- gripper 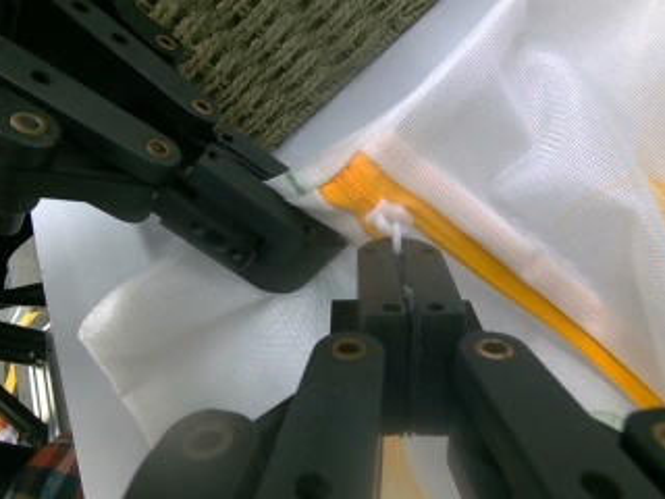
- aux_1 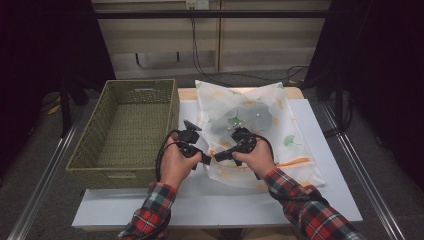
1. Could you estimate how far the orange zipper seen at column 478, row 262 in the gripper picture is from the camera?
129 mm
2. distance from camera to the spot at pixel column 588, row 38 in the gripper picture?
163 mm
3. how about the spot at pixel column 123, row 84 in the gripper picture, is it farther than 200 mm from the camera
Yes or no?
no
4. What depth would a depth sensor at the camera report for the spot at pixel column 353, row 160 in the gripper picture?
121 mm
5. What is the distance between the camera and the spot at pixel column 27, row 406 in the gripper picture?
1260 mm
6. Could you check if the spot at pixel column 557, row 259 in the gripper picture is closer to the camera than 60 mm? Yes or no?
no
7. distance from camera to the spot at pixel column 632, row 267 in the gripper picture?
117 mm
